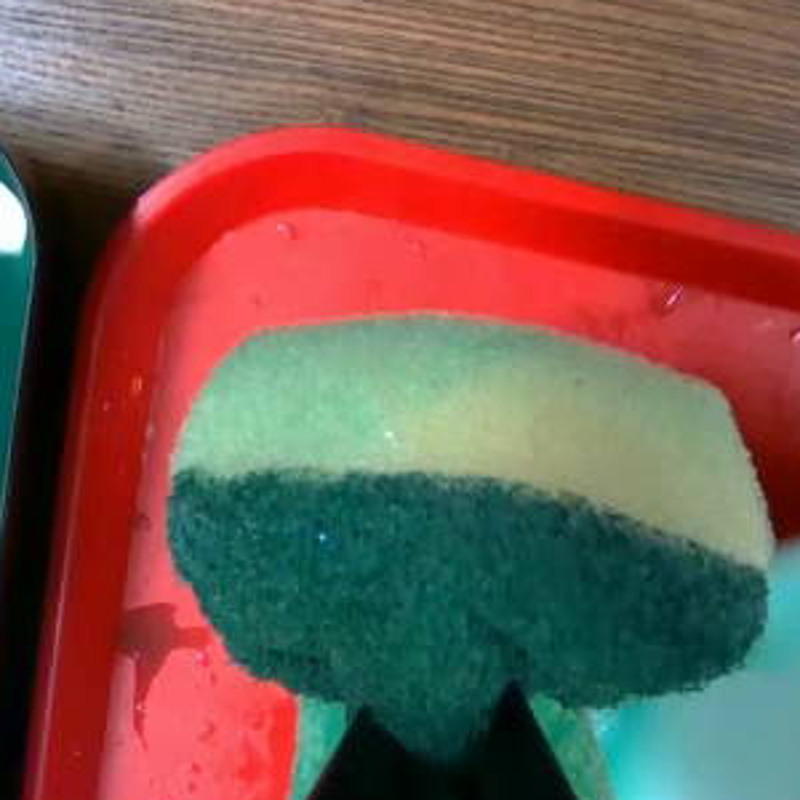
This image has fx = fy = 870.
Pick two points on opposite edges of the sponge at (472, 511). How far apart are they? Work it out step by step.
Physical size ≈ 4.3 cm
Edge pixels: (437, 757), (499, 325)
Size in pixels = √((499 - 437)² + (757 - 325)²) = 436 px
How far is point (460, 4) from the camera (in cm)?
17.9
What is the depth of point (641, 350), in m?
0.199
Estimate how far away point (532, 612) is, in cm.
8.1
